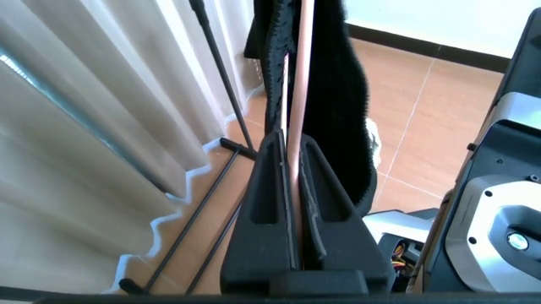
deeper object, pixel <521, 278> vs pixel <107, 256>:
Pixel <107, 256>
pixel <417, 218> z distance from camera:
883 mm
farther from lens, pixel <488, 266> or pixel <76, 282>:
Pixel <76, 282>
pixel <177, 192> camera depth:
1249 mm
pixel <402, 263> camera range:
918 mm
distance between pixel <521, 278> and pixel <402, 263>:
731 mm
3D dist pixel <417, 218> to pixel <76, 282>:
1199 mm
